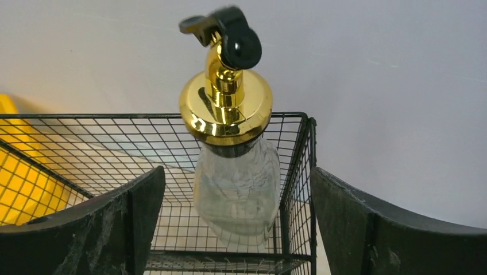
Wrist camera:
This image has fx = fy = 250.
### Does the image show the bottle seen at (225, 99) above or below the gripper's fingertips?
The bottle seen at (225, 99) appears above the gripper's fingertips in the image.

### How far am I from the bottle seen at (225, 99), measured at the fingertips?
The gap is 7.0 centimetres.

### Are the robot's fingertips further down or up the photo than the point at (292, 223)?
In the photo, the robot's fingertips appear further up.

